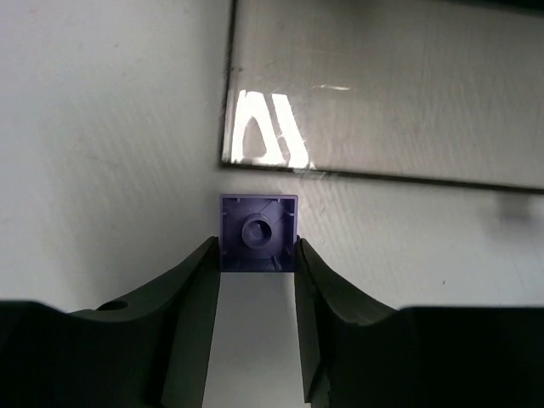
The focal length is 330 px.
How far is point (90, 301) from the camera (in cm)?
15.5
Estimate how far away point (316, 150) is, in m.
0.16
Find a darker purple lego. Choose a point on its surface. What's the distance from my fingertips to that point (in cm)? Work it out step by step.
Where the fingertips would meet: at (258, 246), depth ≈ 14.9 cm
Darker purple lego: at (257, 238), depth ≈ 14.1 cm
Ahead = object depth - fingertip depth = 14.1 - 14.9 = -0.8 cm
Right of the fingertips ≈ 0.0 cm
Down from the fingertips ≈ -0.4 cm
Distance = √(ahead² + right² + down²) = √((-0.8)² + 0.0² + (-0.4)²) = 0.9 cm
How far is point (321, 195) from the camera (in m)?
0.16
